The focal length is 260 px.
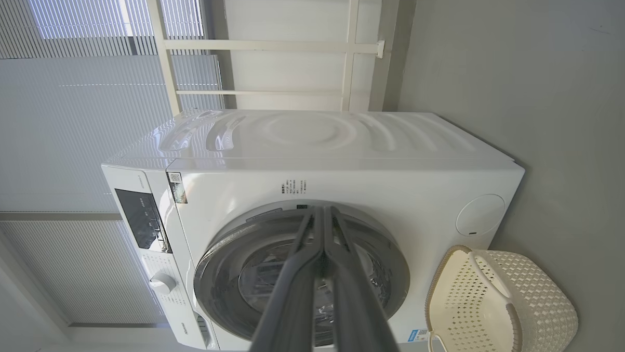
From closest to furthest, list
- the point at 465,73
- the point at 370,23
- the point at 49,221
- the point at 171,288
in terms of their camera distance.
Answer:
1. the point at 171,288
2. the point at 465,73
3. the point at 370,23
4. the point at 49,221

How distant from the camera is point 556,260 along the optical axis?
433 mm

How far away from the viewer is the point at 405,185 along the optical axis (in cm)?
46.8

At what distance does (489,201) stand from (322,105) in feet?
2.938

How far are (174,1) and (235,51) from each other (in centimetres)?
30.8

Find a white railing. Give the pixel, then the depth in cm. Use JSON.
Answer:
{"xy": [263, 46], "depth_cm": 105.4}

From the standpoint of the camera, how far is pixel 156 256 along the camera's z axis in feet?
1.766

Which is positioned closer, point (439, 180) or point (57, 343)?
point (439, 180)

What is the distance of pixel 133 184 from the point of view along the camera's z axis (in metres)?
0.458

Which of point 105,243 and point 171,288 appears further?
point 105,243

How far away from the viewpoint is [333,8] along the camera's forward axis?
106.9 centimetres

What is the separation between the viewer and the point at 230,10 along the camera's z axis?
106.5 centimetres

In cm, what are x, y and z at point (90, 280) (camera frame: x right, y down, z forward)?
(-171.9, 81.0, 193.2)

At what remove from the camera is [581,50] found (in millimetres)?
377

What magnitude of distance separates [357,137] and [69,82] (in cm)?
153.8

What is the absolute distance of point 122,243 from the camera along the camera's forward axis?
174.7 centimetres

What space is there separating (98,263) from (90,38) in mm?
1568

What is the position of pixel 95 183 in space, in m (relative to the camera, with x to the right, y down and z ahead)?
(-1.297, 0.047, 1.499)
